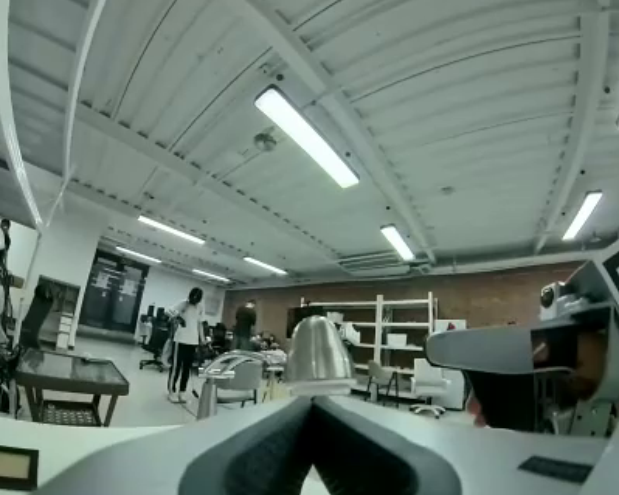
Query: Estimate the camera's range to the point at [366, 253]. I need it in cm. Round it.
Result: Estimated at 485 centimeters.
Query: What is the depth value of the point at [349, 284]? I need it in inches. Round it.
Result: Close to 211 inches.
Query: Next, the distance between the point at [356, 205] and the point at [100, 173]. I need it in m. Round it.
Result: They're about 3.86 meters apart.
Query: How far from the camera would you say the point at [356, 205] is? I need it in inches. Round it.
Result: 130 inches, roughly.
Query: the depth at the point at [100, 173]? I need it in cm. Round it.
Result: It's roughly 276 centimeters from the lens.
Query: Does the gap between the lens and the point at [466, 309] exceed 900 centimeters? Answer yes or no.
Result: No
